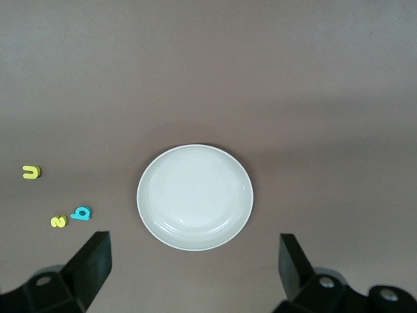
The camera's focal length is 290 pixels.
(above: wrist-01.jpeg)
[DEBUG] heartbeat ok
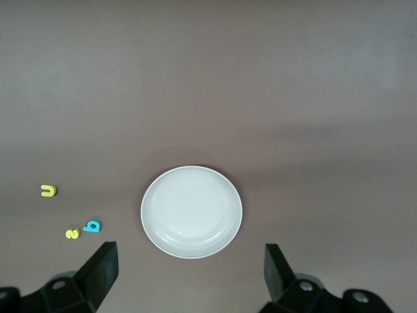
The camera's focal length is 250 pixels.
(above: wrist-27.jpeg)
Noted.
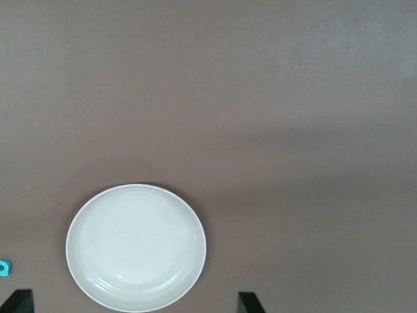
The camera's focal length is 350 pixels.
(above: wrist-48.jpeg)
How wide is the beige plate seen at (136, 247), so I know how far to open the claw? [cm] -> roughly 20.1 centimeters
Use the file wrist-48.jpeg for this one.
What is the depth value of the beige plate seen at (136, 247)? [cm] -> The beige plate seen at (136, 247) sits about 51.4 centimeters away.
